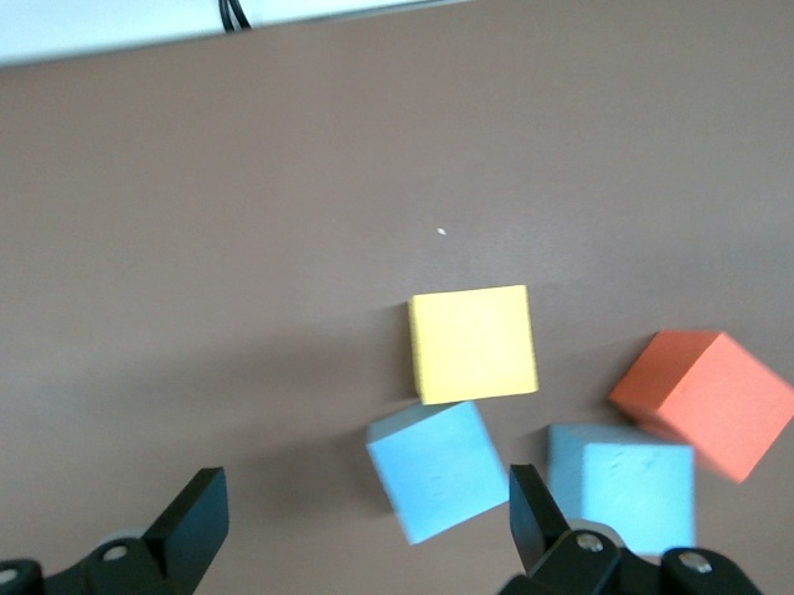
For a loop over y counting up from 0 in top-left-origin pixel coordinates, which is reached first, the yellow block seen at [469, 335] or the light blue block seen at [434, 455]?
the yellow block
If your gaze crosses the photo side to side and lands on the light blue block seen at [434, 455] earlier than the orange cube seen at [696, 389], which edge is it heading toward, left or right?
right
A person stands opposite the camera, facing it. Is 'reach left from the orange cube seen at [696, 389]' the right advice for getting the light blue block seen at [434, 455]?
no
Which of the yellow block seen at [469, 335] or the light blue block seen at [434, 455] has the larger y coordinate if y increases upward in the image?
the yellow block
